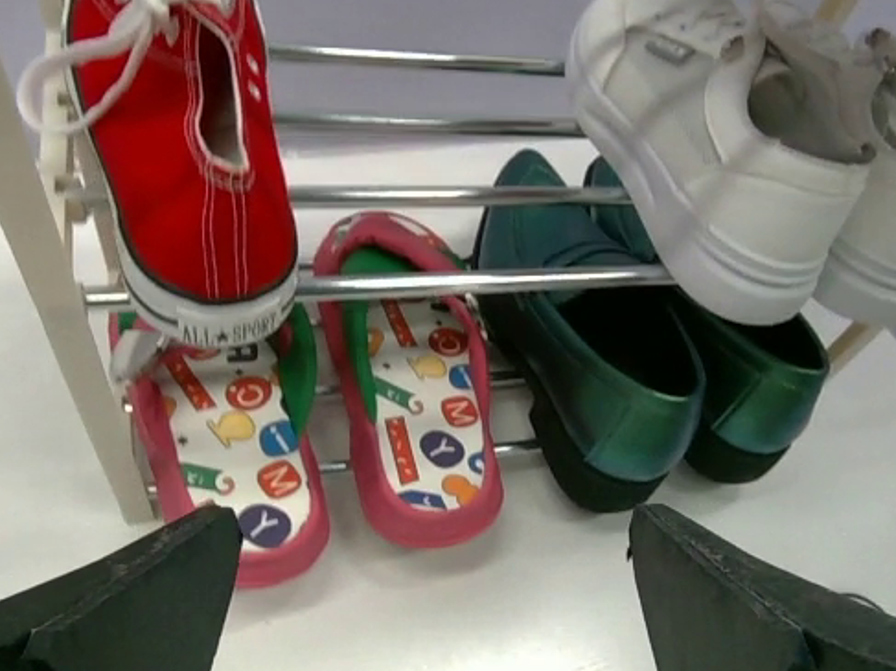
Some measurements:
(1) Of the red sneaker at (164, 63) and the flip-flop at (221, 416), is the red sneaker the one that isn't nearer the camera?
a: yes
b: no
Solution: b
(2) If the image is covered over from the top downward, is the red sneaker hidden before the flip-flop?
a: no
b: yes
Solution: b
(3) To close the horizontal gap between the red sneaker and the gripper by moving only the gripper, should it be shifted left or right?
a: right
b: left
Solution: b
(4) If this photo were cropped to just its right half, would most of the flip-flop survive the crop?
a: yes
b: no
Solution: b
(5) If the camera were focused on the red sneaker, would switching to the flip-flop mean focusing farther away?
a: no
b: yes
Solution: b
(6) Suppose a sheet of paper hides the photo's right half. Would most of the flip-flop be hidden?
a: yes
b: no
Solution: b
